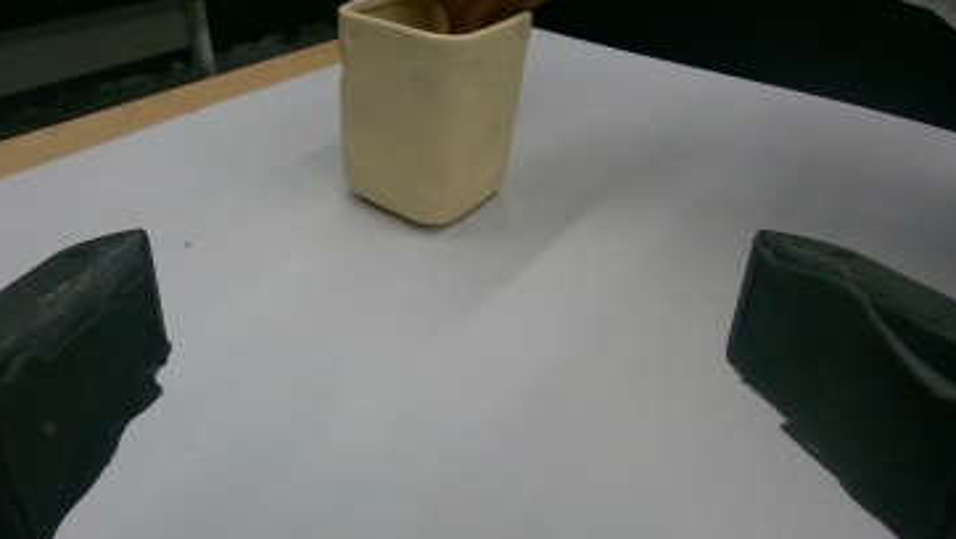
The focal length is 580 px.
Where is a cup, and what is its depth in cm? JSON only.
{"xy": [429, 114], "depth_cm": 28.5}
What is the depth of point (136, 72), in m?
1.81
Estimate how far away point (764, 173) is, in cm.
40.2
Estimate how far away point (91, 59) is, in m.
1.60
